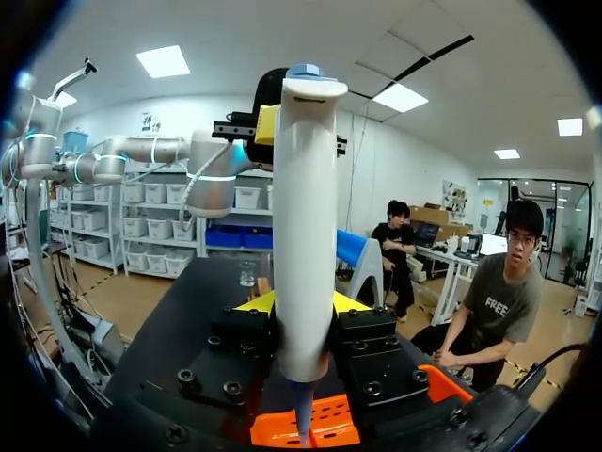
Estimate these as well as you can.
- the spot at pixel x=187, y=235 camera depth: 7 ft
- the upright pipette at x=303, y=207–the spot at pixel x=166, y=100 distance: 11 ft
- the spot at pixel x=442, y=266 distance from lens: 9 ft
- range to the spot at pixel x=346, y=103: 8 ft
